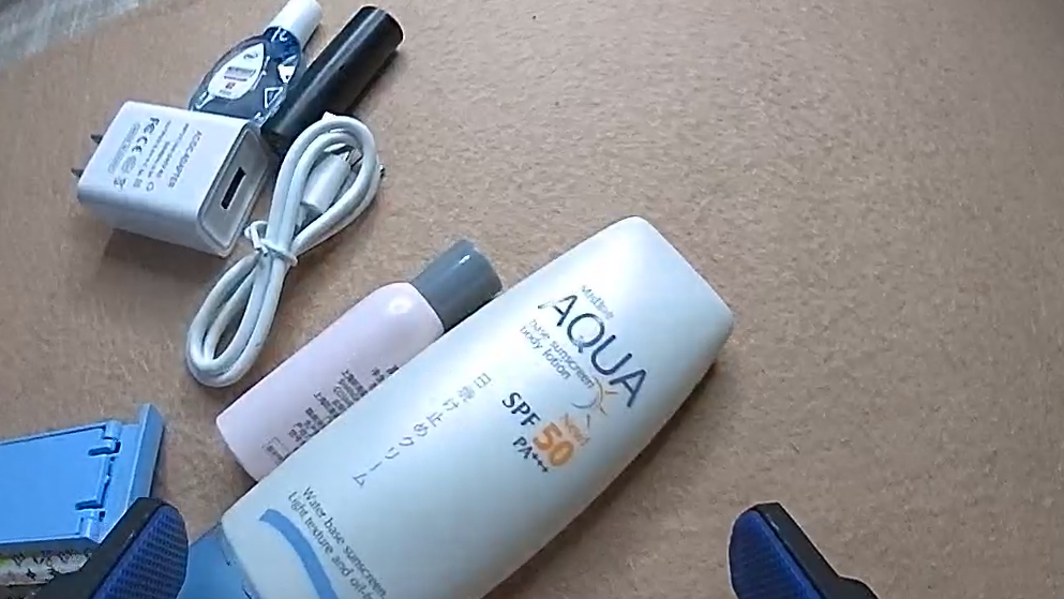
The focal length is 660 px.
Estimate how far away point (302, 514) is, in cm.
11.9
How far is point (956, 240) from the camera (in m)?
0.150
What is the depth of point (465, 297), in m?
0.147
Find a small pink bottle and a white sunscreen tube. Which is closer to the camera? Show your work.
Small pink bottle: at (401, 318), depth: about 14.4 cm
White sunscreen tube: at (443, 478), depth: about 12.0 cm
Depths: 12.0 < 14.4
Answer: white sunscreen tube
